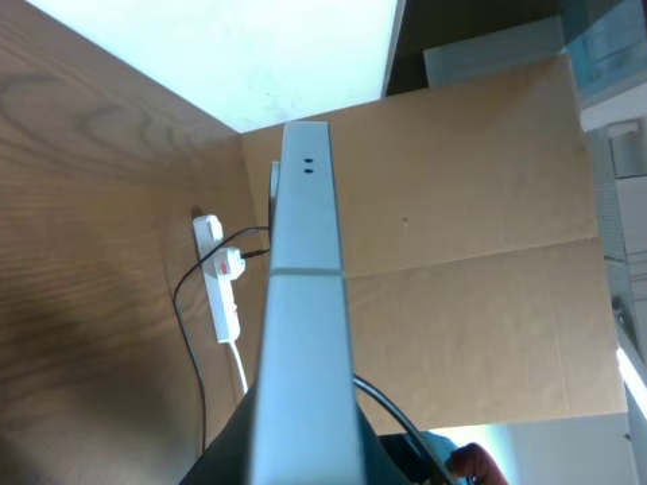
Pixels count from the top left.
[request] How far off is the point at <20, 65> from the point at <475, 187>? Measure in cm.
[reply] 91.8 centimeters
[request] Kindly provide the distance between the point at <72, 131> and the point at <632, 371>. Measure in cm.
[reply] 361.6 centimeters
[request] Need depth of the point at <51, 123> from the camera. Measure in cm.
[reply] 38.6 centimeters
